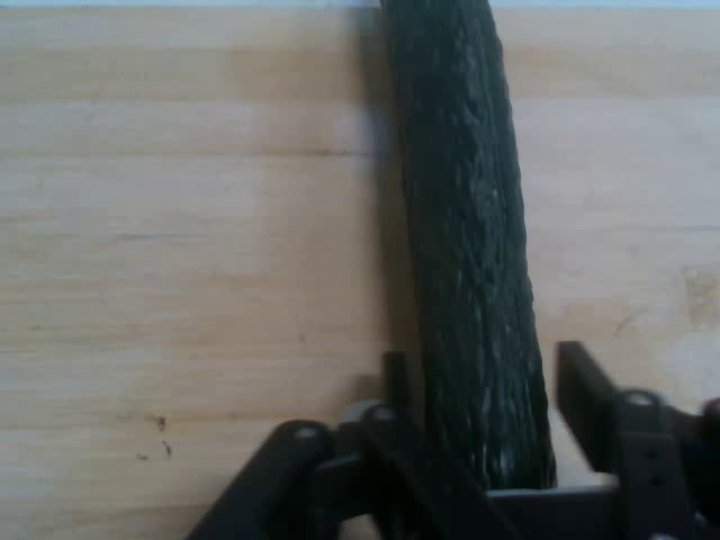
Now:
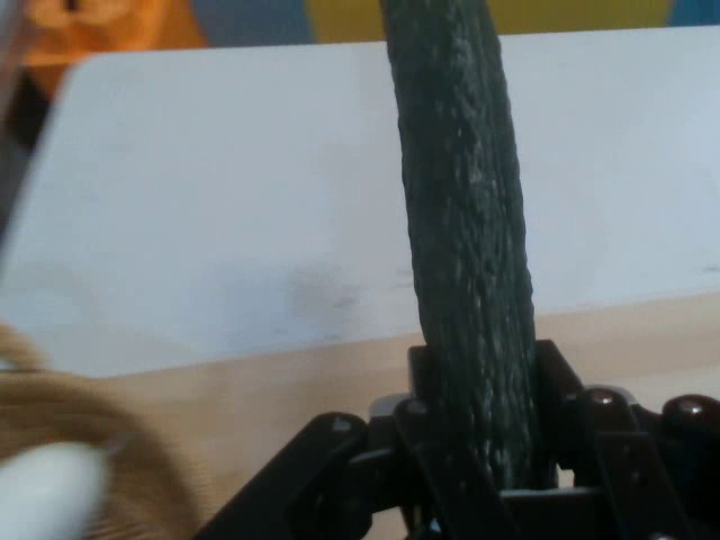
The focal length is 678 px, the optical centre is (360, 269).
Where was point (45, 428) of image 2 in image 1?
out of view
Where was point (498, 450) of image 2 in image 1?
moved
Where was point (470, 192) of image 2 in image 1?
moved
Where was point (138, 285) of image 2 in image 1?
out of view
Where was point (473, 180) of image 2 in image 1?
moved
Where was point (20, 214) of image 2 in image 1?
out of view
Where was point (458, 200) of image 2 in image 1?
moved
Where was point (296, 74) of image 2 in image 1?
out of view
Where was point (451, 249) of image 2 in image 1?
moved
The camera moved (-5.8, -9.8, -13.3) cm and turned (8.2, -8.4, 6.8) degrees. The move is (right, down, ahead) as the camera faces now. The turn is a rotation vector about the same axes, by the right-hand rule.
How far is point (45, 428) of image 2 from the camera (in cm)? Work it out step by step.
In image 1: out of view, so can't triangulate
Depth by eye ≈ 35.7 cm
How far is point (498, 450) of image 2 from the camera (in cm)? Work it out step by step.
In image 1: it moved, so can't triangulate
Depth by eye ≈ 14.9 cm
